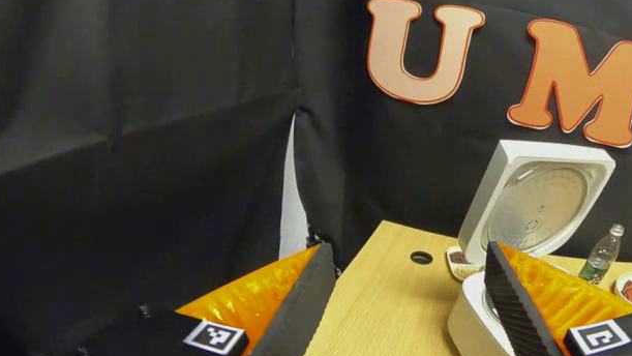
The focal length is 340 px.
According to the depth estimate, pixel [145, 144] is 22.6 inches from the camera.
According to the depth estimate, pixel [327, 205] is 46.5 inches from the camera.
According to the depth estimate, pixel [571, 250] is 28.8 inches from the camera.
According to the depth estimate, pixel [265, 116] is 36.0 inches from the camera.
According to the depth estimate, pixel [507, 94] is 27.1 inches from the camera.
